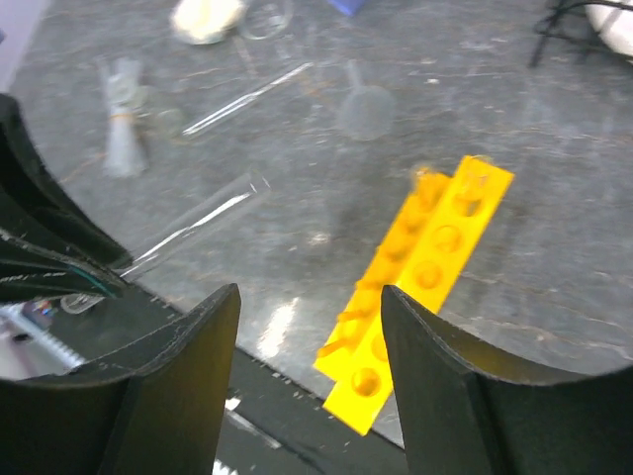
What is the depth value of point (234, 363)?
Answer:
0.424m
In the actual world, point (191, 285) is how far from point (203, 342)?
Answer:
0.374m
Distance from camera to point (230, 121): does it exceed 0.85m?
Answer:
no
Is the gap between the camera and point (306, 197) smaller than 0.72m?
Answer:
yes
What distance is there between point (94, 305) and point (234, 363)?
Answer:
0.207m
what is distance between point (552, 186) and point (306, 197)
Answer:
0.245m
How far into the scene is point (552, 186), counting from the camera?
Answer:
0.364m
